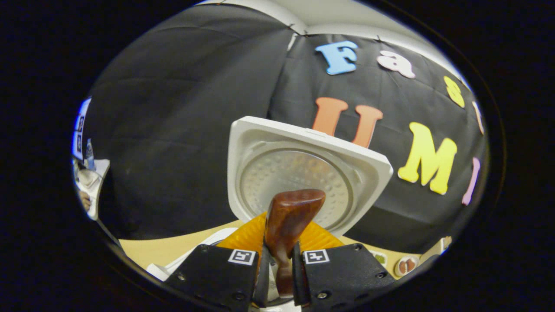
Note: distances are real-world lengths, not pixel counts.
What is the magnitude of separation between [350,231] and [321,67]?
3.213ft

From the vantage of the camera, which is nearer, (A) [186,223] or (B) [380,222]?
(B) [380,222]

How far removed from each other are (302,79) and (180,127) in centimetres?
73.0

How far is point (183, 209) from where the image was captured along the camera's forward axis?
634mm

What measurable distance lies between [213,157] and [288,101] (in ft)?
1.82

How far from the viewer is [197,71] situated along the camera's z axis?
581 mm

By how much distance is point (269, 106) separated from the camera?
69.8 centimetres

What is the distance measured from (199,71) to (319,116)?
2.580ft

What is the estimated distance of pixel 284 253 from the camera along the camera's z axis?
8.1 centimetres

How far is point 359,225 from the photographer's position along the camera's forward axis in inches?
19.55

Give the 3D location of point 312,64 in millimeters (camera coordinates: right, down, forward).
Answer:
(198, -632, 622)

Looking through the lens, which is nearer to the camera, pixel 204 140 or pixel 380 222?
pixel 380 222

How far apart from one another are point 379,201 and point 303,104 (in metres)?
0.63

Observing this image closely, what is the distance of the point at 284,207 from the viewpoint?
6.8 centimetres

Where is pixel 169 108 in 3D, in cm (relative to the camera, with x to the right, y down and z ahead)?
(-59.1, -31.3, 53.1)

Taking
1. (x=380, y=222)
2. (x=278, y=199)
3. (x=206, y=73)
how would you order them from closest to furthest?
(x=278, y=199), (x=380, y=222), (x=206, y=73)

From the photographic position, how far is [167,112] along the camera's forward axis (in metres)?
0.53

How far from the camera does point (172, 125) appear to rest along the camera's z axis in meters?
0.57

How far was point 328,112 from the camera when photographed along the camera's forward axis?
1.906 ft

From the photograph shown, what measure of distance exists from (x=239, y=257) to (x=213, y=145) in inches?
31.70

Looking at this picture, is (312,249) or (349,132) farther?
(349,132)

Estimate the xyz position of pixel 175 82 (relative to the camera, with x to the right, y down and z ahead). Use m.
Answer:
(-0.588, -0.498, 0.503)

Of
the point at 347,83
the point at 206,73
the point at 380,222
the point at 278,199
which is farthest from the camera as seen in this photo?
the point at 206,73
